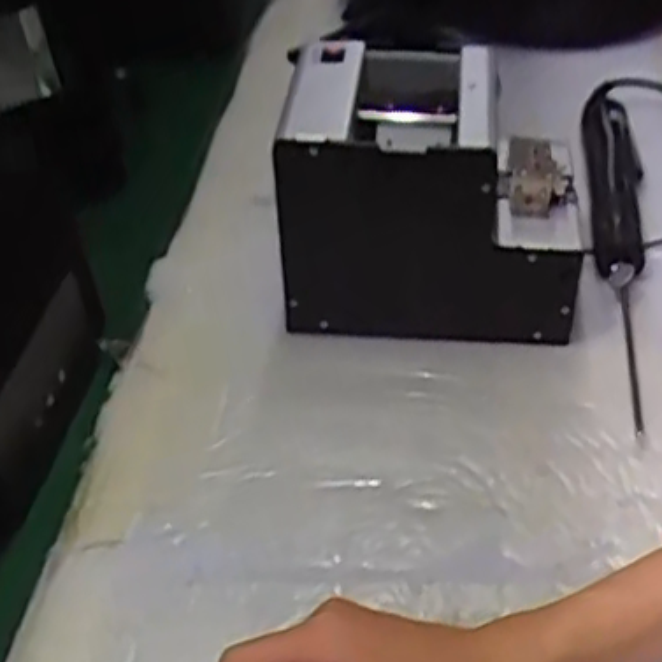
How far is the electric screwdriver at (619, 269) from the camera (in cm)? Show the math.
Edge pixels: (605, 86), (638, 434)
True span across the line of sight ~ 24.8 cm
Span in pixels = sqrt((638 - 605)**2 + (434 - 86)**2) = 350 px
Focal length ~ 1000 px
Distance from the camera = focal length * true span / span in pixels = 1000 * 24.8 / 350 = 70.9 cm
